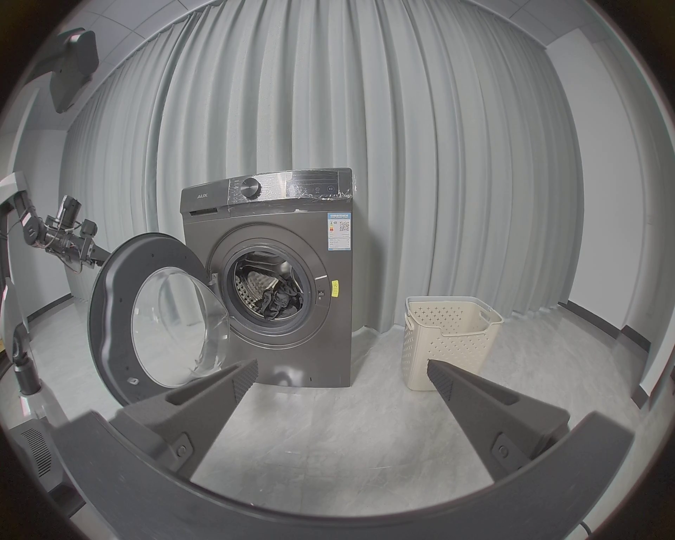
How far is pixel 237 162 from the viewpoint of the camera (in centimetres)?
83.6

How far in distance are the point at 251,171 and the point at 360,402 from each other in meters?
1.259

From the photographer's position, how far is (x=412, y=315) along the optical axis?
2.132 feet

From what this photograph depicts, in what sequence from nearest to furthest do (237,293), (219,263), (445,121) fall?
(219,263), (237,293), (445,121)

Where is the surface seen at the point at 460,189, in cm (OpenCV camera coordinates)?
(67.1, -43.8, 83.6)

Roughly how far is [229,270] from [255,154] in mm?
742

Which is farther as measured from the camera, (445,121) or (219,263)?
(445,121)

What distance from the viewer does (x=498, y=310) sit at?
107.3 cm

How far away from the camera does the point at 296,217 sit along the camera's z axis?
1.667ft

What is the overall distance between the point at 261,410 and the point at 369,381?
0.476m

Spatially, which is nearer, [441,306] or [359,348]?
[441,306]

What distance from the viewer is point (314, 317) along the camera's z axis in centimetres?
60.3

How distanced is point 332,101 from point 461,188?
2.820ft

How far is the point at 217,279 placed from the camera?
57.0cm

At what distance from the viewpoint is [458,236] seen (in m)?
0.915

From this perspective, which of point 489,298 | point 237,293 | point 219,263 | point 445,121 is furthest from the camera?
point 489,298

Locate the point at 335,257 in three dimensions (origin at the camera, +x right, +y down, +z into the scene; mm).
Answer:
(-6, -37, 541)

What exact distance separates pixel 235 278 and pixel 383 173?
84.5cm

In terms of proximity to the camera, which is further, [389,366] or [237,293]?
[389,366]

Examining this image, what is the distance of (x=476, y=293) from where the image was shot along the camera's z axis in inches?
40.12

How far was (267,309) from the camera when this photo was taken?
0.692 metres

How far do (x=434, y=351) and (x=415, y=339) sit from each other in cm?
8.5

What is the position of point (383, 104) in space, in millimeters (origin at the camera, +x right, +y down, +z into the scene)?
(236, -855, 732)
